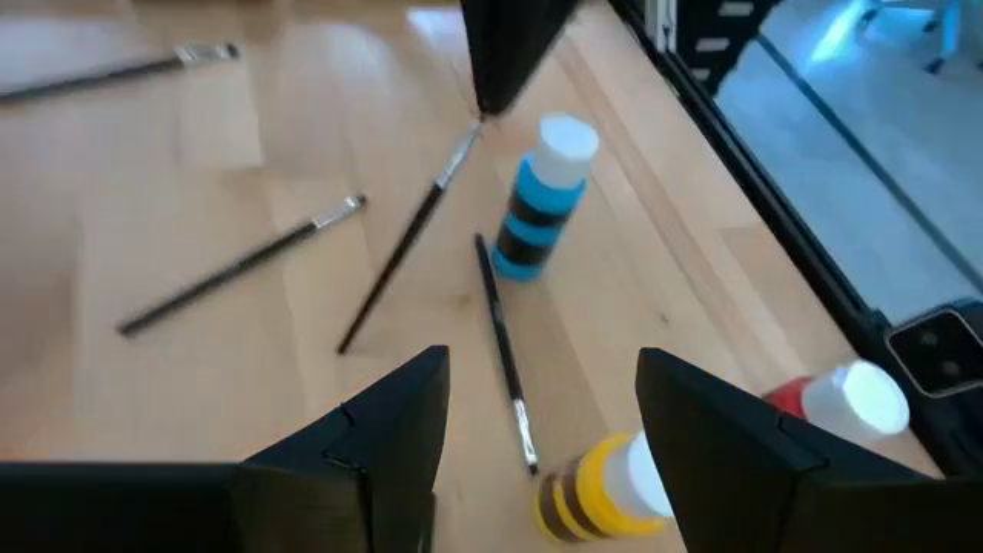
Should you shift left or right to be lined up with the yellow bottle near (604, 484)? right
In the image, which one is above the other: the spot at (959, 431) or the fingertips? the fingertips
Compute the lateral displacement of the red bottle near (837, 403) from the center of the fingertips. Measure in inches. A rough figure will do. 5 in to the right
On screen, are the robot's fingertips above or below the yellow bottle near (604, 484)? above
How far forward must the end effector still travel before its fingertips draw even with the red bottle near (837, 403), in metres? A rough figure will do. around 0.06 m
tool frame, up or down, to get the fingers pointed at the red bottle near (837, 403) down
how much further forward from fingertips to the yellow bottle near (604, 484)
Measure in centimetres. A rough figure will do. around 4 cm
